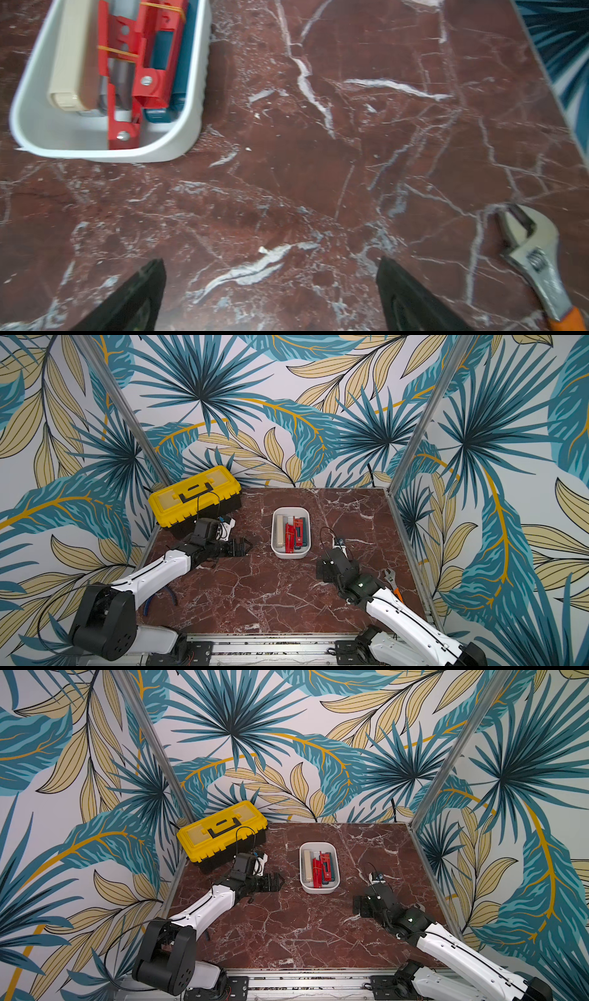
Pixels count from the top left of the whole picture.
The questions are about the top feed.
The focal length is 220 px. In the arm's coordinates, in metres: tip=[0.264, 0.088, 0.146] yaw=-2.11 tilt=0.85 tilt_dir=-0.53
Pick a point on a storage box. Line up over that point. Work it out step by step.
Storage box: pixel (178, 145)
Where the gripper would land: (271, 254)
Offset right in the picture: about -0.090 m
Offset up in the picture: about 0.090 m
Picture right, in the arm's axes = (cos(yaw), sin(yaw)) = (cos(-2.11), sin(-2.11)) = (-0.513, -0.858)
Picture up, in the arm's axes = (-sin(yaw), cos(yaw)) = (0.858, -0.513)
Move = offset right * picture right + offset up * picture up = -0.090 * (-0.513, -0.858) + 0.090 * (0.858, -0.513) = (0.123, 0.031) m
Target = tip + move = (0.264, 0.088) + (0.123, 0.031) = (0.387, 0.119) m
Length of the move = sqrt(0.123^2 + 0.031^2) = 0.127 m
Lined up before moving (within 0.02 m)? 0.127 >= 0.02, so no
